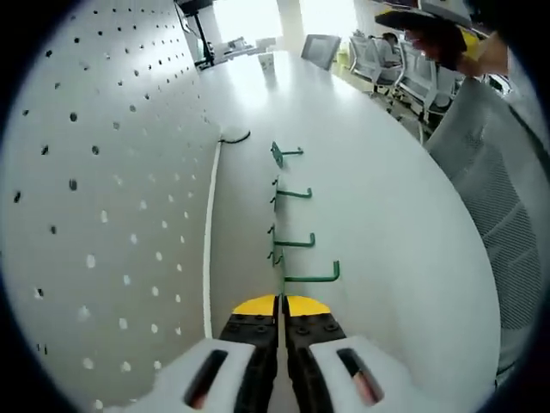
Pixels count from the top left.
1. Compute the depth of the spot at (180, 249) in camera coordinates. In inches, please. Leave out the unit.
5.4
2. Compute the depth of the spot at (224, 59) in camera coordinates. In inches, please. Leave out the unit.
87.8
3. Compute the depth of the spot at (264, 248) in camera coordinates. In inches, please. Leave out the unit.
7.1
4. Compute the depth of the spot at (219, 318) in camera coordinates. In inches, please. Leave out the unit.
5.7
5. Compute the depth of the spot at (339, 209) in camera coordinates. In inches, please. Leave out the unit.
7.6
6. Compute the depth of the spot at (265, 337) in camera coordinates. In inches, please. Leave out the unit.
2.4
